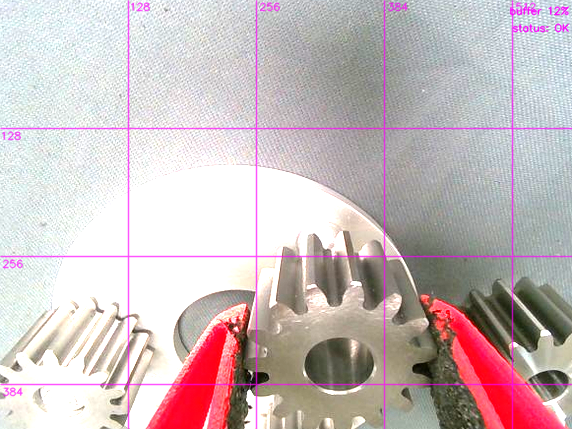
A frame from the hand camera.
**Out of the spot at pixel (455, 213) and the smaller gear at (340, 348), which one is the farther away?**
The spot at pixel (455, 213).

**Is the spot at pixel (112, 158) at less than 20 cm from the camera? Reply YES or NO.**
YES.

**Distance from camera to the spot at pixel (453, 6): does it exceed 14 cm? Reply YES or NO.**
NO.

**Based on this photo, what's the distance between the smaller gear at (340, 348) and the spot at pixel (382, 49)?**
8.4 cm.

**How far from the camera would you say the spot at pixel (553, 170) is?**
12.5 cm.

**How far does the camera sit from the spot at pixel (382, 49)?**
10.9 cm.

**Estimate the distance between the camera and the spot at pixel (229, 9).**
10.5 cm.

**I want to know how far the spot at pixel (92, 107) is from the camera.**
11.6 cm.

